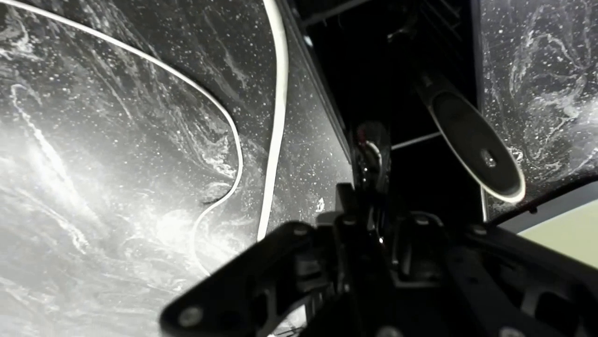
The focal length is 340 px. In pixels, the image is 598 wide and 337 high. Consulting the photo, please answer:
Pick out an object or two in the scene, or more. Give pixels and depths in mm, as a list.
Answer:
- dark utensil (371, 152): 158 mm

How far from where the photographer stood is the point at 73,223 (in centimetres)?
41.1

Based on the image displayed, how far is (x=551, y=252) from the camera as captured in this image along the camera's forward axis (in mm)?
109

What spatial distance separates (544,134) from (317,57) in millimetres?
267

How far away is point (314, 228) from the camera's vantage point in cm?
12.3

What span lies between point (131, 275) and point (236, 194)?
0.849ft

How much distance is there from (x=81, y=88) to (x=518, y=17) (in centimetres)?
33.0

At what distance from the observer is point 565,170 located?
0.336 m

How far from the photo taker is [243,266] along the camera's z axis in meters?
0.100

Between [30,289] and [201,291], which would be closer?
[201,291]

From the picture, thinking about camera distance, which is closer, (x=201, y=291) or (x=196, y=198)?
(x=201, y=291)

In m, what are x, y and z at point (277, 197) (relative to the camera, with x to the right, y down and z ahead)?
(-0.026, 0.030, 0.371)

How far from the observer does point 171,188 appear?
364 millimetres

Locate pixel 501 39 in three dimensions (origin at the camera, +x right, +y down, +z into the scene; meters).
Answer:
(0.141, -0.092, 0.243)

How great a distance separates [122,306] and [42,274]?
0.135 m

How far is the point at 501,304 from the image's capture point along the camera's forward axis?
0.254 ft

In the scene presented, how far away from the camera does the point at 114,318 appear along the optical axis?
2.028 ft

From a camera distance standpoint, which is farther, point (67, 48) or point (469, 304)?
point (67, 48)
